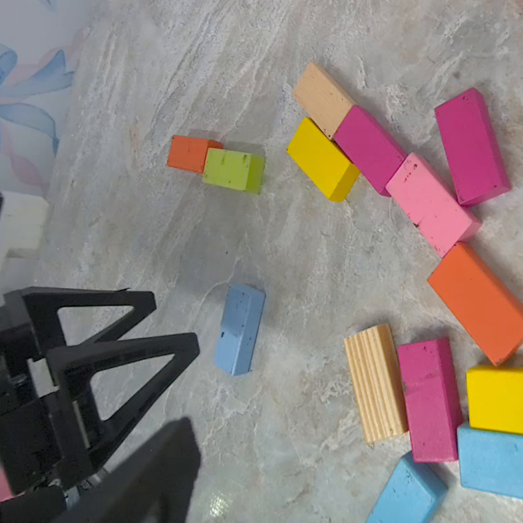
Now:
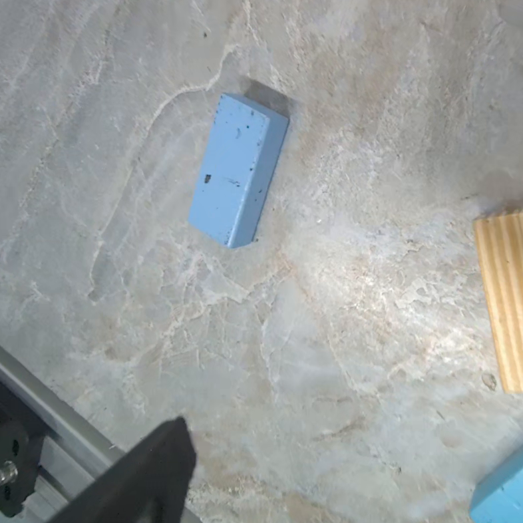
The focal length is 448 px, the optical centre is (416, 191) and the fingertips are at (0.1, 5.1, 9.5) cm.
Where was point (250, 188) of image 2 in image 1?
[243, 337]
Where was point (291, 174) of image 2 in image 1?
[267, 326]
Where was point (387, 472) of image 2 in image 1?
out of view
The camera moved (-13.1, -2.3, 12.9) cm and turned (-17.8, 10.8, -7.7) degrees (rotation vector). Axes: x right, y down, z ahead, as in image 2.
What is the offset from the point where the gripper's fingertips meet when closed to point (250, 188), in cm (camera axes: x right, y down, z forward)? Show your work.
Same point in image 1: (243, 337)
Lens distortion: small
Corrected for the turn = (243, 337) rotated by (17.8, -10.8, 7.7) degrees = (137, 169)
Parallax in x = 137 - 250 = -113 px
Pixels from centre = 137 - 416 = -279 px
Depth = (focal length * move right - pixels from centre * move ahead) / parallax = (448 * (-13.1) - (-279) * 12.9) / (-113) = (-5868.8 - (-3599.1)) / (-113) = -2269.7 / (-113) = 20.1 cm
Right of the camera = (x - centre x) * depth / focal length = (250 - 416) * 20.1 / 448 = -7.4 cm
Down from the camera = (y - centre y) * depth / focal length = (188 - 191) * 20.1 / 448 = -0.1 cm
From the fingertips = (right, down, depth) - fingertips = (-7.4, -0.1, 20.1) - (0.1, 5.1, 9.5) = (-7.5, -5.2, 10.6) cm
Would the fingertips close on that exact spot? no
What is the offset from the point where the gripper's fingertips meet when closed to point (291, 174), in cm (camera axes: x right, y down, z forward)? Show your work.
Same point in image 1: (267, 326)
Lens distortion: small
Corrected for the turn = (267, 326) rotated by (17.8, -10.8, 7.7) degrees = (165, 160)
Parallax in x = 165 - 291 = -126 px
Pixels from centre = 165 - 416 = -251 px
Depth = (focal length * move right - pixels from centre * move ahead) / parallax = (448 * (-13.1) - (-251) * 12.9) / (-126) = (-5868.8 - (-3237.9)) / (-126) = -2630.9 / (-126) = 20.9 cm
Right of the camera = (x - centre x) * depth / focal length = (291 - 416) * 20.9 / 448 = -5.8 cm
Down from the camera = (y - centre y) * depth / focal length = (174 - 191) * 20.9 / 448 = -0.8 cm
From the fingertips = (right, down, depth) - fingertips = (-5.8, -0.8, 20.9) - (0.1, 5.1, 9.5) = (-5.9, -5.9, 11.4) cm
Would the fingertips close on that exact spot? no
